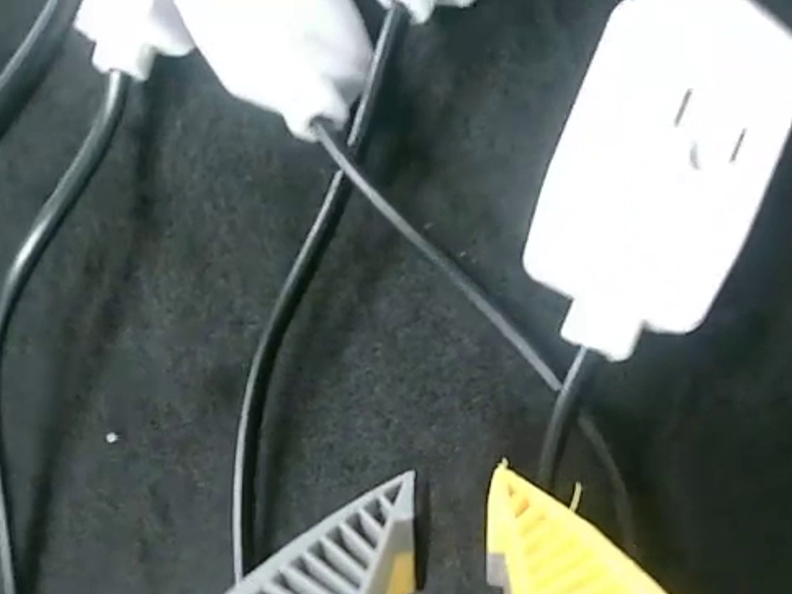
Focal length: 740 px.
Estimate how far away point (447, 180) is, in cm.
14.8
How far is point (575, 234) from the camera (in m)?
0.12
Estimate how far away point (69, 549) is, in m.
0.17
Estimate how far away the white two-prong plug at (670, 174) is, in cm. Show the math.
Real size ≈ 3.3 cm
Edges: (564, 132), (757, 210)
Apparent size = √((757 - 564)² + (210 - 132)²) = 208 px
Distance = focal length · real size / apparent size = 740 · 3.3 / 208 = 11.7 cm
